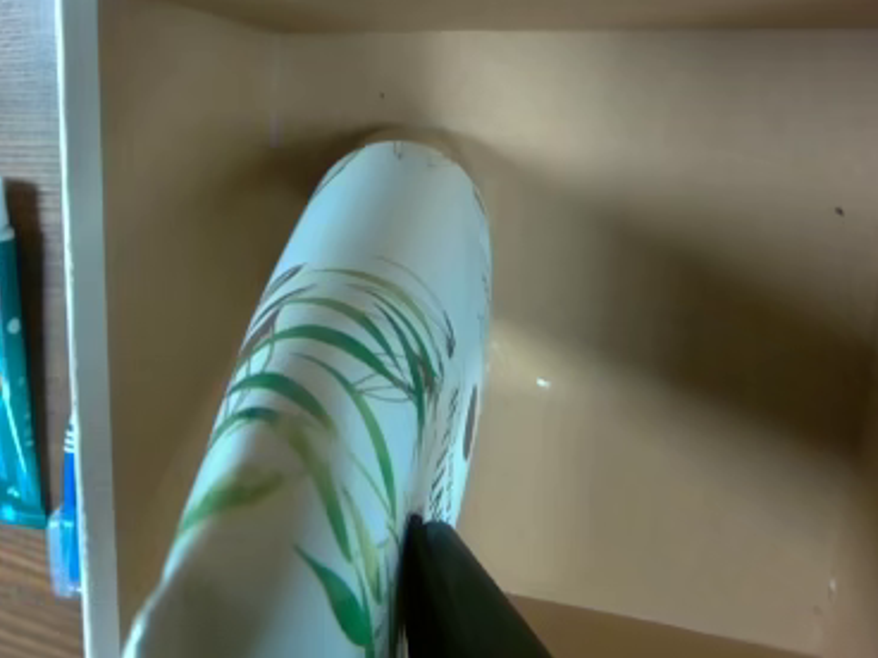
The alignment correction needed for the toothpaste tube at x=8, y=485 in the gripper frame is 14.3 cm left and 13.8 cm down.
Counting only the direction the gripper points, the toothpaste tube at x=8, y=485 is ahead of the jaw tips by 17.5 cm.
